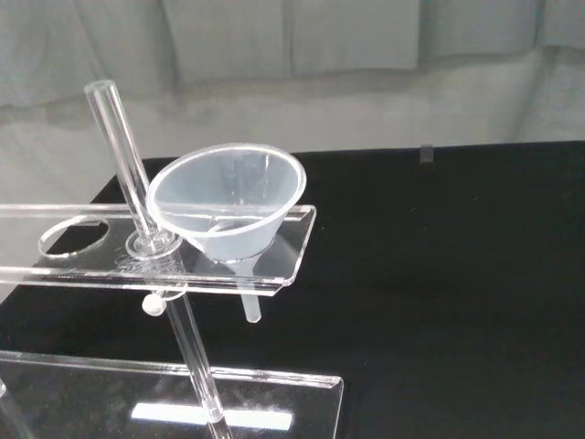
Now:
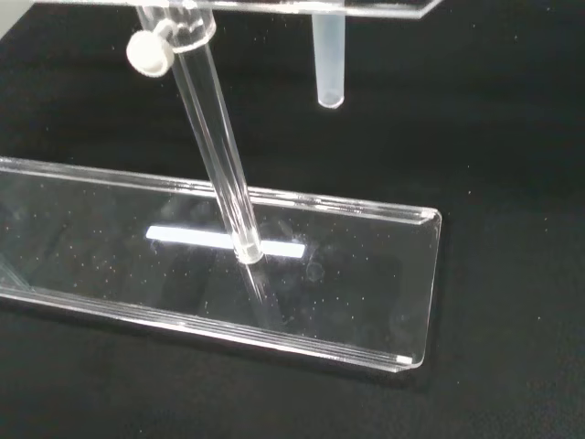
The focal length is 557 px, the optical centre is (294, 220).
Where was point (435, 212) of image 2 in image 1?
[339, 379]
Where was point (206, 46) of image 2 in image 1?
[183, 294]
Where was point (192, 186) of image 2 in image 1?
[176, 368]
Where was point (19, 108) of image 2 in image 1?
[54, 316]
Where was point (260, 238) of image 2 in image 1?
[222, 404]
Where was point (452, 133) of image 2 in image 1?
[355, 322]
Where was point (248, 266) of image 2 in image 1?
[212, 424]
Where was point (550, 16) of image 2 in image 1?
[424, 236]
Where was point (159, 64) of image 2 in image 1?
[158, 309]
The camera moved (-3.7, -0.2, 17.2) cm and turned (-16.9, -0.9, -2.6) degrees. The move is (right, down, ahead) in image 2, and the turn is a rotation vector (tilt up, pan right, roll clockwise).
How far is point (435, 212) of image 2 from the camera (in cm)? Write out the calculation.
Match in image 1: (339, 379)
Lens distortion: small
With the camera's turn undone = (339, 379) rotated by (16.9, 0.9, 2.6) degrees = (343, 213)
Disparity in x = 343 − 435 = -92 px
Pixels from centre = 343 − 294 = 49 px
Depth = (focal length × move right − pixels from centre × move ahead) / disparity = (557 × (-3.7) − 49 × 17.2) / (-92) = (-2060.9 − 842.8) / (-92) = -2903.7 / (-92) = 31.6 cm
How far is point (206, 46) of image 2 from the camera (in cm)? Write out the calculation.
Match in image 1: (183, 294)
Lens distortion: small
With the camera's turn undone = (183, 294) rotated by (16.9, 0.9, 2.6) degrees = (192, 124)
Disparity in y = 124 − 46 = 78 px
Pixels from centre = 124 − 220 = -96 px
Depth = (focal length × move down − pixels from centre × move ahead) / disparity = (557 × (-0.2) − (-96) × 17.2) / 78 = (-111.4 − (-1651.2)) / 78 = 1539.8 / 78 = 19.7 cm
